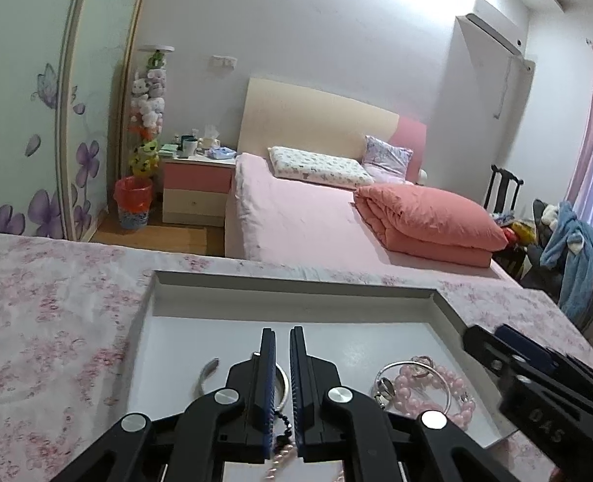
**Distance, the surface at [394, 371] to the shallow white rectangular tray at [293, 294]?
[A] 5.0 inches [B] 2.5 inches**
[A] 5.0 inches

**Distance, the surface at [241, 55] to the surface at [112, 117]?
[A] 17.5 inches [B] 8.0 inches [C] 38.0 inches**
[C] 38.0 inches

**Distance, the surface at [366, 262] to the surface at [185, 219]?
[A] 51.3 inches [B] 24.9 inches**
[A] 51.3 inches

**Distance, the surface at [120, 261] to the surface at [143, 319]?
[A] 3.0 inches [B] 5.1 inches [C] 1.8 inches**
[B] 5.1 inches

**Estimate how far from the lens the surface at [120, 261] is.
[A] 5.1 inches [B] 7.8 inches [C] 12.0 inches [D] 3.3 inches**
[C] 12.0 inches

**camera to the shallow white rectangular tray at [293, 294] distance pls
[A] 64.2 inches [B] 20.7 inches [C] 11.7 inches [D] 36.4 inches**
[C] 11.7 inches

